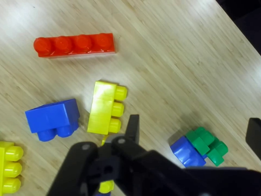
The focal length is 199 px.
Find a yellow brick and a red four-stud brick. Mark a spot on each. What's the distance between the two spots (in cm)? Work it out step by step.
Yellow brick: pixel (101, 107), depth ≈ 36.2 cm
Red four-stud brick: pixel (74, 45), depth ≈ 33.9 cm
Offset in the image plane ≈ 11.2 cm
Depth offset = 36.2 − 33.9 = 2.3 cm
Distance = √(offset in the image plane² + depth offset²) = √(11.2² + 2.3²) = 11.4 cm
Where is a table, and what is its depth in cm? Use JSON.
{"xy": [175, 68], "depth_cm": 39.4}
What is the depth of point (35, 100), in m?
0.379
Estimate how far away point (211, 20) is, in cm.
39.1
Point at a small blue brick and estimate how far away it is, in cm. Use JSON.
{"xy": [188, 153], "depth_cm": 36.1}
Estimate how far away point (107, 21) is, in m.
0.373
